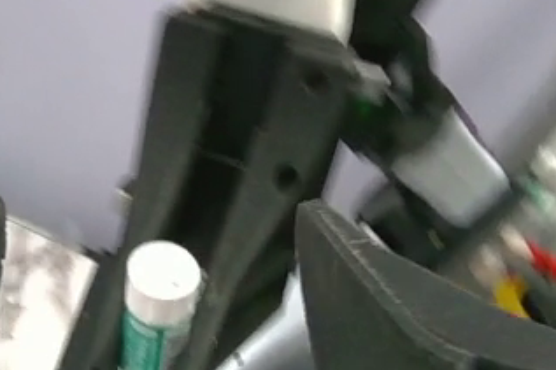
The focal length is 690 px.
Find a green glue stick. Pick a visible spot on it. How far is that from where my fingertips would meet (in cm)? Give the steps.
Where the fingertips would meet: pixel (148, 216), depth ≈ 14.9 cm
Green glue stick: pixel (163, 270), depth ≈ 18.9 cm
Ahead = object depth - fingertip depth = 18.9 - 14.9 = 4.0 cm
Right of the fingertips ≈ 0.2 cm
Down from the fingertips ≈ 2.0 cm
Straight-line distance = √(ahead² + right² + down²) = √(4.0² + 0.2² + 2.0²) = 4.5 cm
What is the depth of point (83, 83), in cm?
77.3
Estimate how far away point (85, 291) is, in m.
0.771
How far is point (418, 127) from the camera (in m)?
0.348
